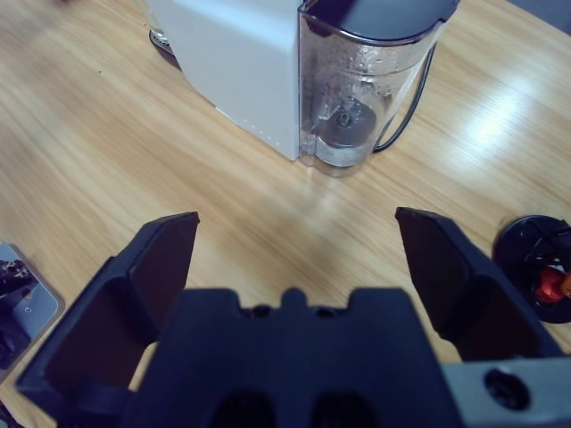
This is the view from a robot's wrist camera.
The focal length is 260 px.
The camera's distance to pixel (256, 71) comes out to 21 cm.
The camera's distance to pixel (66, 267) comes out to 28 cm.
The camera's distance to pixel (167, 94) comes out to 34 cm.
The camera's distance to pixel (82, 114) comes out to 33 cm.
